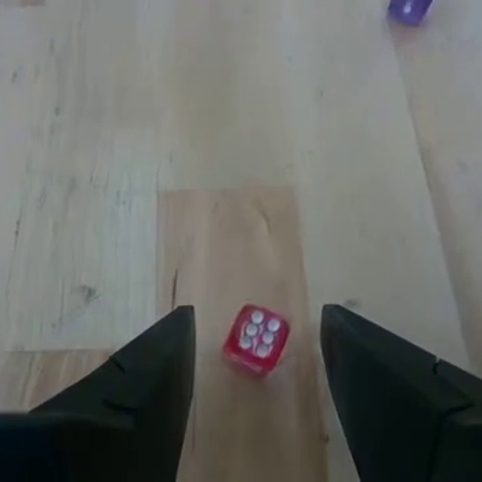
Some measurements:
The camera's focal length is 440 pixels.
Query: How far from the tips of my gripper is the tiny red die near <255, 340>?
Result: approx 0.6 centimeters
